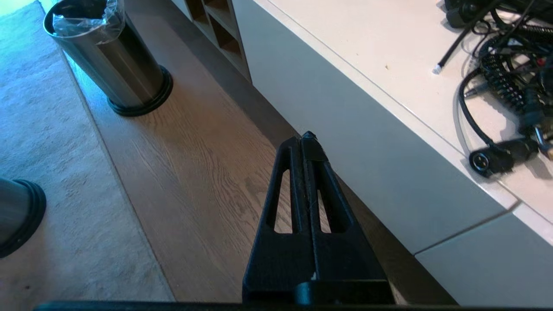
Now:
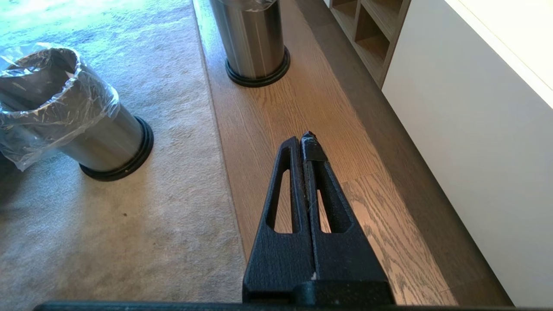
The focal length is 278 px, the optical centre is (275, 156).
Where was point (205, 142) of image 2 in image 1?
[103, 183]
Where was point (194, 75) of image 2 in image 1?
[77, 120]
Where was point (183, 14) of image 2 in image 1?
[52, 60]
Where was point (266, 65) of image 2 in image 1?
[149, 90]
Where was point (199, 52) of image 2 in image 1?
[78, 94]
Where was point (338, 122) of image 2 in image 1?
[229, 125]
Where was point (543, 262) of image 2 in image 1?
[391, 192]
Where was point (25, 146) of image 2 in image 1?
out of view
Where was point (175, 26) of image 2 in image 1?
[45, 74]
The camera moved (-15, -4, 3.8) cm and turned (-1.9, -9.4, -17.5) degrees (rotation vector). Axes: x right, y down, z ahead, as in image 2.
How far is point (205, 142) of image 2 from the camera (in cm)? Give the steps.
In image 1: (103, 183)
Lens distortion: small
Corrected for the turn = (103, 183) rotated by (1.9, 9.4, 17.5) degrees = (161, 130)
Disparity in x = 161 − 205 = -44 px
Pixels from centre = 161 − 275 = -114 px
Depth = (focal length × move right − pixels from centre × move ahead) ÷ disparity = (278 × (-15) − (-114) × 3.8) ÷ (-44) = (-4170 − (-433.2)) ÷ (-44) = -3736.8 ÷ (-44) = 84.9 cm
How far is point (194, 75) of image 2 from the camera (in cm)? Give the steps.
In image 1: (77, 120)
Lens distortion: small
Corrected for the turn = (77, 120) rotated by (1.9, 9.4, 17.5) degrees = (156, 68)
Disparity in x = 156 − 194 = -38 px
Pixels from centre = 156 − 275 = -119 px
Depth = (focal length × move right − pixels from centre × move ahead) ÷ disparity = (278 × (-15) − (-119) × 3.8) ÷ (-38) = (-4170 − (-452.2)) ÷ (-38) = -3717.8 ÷ (-38) = 97.8 cm
